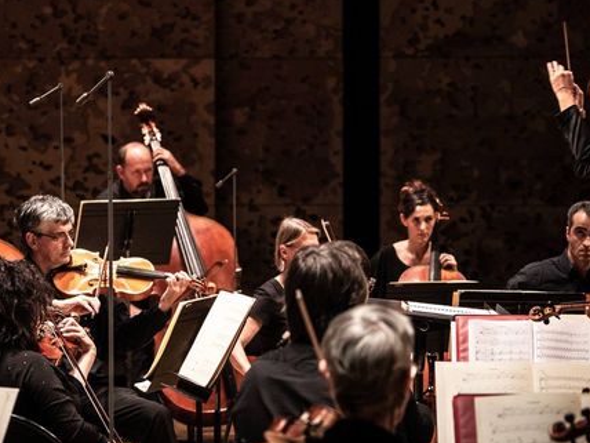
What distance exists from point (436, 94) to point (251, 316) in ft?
14.8

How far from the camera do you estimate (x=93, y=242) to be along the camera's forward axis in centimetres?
909

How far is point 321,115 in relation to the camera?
12.9 meters

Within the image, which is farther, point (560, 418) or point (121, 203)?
point (121, 203)

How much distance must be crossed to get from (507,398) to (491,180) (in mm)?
8197

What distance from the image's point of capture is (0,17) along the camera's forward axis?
12.4m

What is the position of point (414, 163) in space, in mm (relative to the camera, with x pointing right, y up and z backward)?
(703, 341, -12892)

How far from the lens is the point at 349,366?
13.4 ft

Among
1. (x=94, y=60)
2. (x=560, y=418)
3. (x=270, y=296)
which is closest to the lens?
(x=560, y=418)

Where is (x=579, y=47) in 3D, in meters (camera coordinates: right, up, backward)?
(1.67, 1.02, -12.86)

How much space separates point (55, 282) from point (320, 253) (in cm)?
340

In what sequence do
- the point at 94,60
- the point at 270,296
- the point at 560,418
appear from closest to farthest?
1. the point at 560,418
2. the point at 270,296
3. the point at 94,60

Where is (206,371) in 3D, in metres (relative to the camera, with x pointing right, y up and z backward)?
(-0.29, -0.49, -7.13)

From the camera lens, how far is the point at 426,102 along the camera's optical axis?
42.4 feet

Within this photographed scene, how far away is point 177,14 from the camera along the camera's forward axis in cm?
1245

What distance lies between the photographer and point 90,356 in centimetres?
724

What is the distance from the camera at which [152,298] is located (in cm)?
933

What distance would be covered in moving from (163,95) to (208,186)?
23.2 inches

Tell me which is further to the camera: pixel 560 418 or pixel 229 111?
pixel 229 111

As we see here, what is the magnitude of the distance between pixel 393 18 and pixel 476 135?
85 centimetres

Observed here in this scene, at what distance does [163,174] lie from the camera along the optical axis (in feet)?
36.1

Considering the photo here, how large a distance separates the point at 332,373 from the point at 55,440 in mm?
1943

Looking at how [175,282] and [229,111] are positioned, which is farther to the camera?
[229,111]
